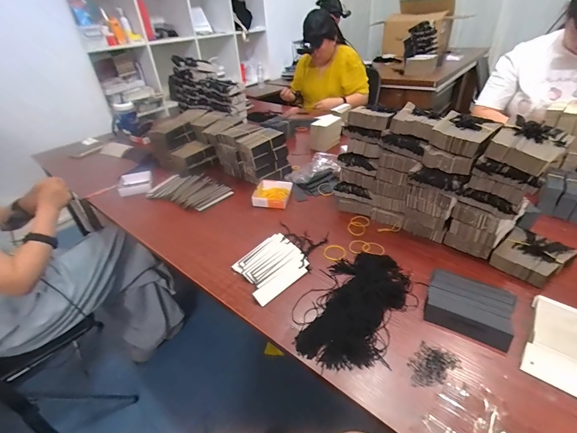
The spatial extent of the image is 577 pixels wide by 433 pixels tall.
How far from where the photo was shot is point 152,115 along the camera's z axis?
235.0 centimetres

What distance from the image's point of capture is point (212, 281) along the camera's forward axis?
634 mm

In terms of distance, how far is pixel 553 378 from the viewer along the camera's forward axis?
42.4 cm

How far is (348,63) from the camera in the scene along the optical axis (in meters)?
1.705

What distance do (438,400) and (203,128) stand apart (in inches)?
41.89

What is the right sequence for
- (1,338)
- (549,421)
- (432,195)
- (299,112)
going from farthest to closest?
(299,112) → (1,338) → (432,195) → (549,421)

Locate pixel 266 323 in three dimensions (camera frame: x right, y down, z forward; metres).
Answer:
(-0.040, 0.196, 0.540)

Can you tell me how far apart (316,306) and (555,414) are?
36.0 centimetres

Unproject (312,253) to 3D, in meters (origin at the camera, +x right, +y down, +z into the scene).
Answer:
(0.055, 0.086, 0.686)

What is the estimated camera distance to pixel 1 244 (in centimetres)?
83.5

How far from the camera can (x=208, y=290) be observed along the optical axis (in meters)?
0.610

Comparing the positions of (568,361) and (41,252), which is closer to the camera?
(568,361)

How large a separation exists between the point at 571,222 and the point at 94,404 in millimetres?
1516

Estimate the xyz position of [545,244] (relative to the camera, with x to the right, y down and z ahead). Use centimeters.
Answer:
(53.5, 5.8, 61.4)

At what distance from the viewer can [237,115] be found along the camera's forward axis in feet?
4.300

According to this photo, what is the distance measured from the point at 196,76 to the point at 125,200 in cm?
78.6

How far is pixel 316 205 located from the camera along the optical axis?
872 millimetres

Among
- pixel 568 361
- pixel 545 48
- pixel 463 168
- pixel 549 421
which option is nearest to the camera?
pixel 549 421

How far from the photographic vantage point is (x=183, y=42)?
230.8cm

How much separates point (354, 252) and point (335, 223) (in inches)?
4.76

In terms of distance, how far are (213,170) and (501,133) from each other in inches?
32.96

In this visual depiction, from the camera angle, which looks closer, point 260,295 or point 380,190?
point 260,295

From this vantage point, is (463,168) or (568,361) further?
(463,168)
